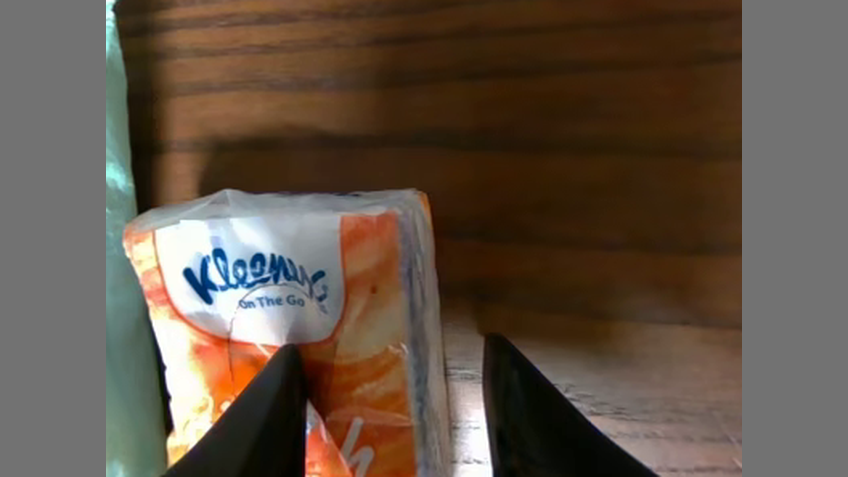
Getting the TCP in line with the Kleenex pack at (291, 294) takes one centimetre left and two centimetres up.
